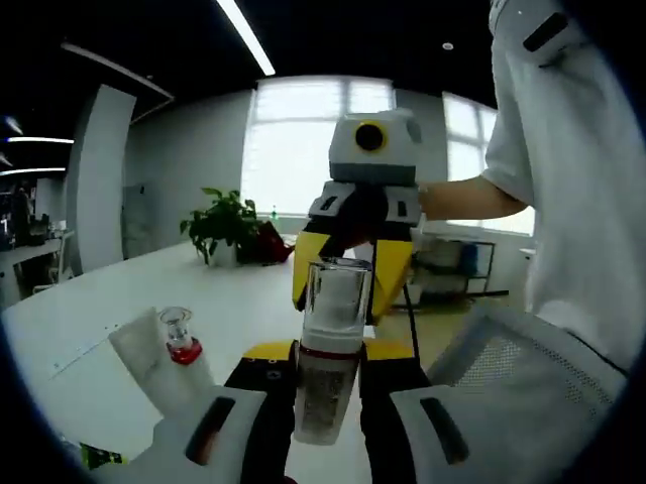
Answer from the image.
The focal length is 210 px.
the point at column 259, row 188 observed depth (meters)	2.354
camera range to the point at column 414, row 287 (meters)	2.122
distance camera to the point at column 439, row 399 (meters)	0.046
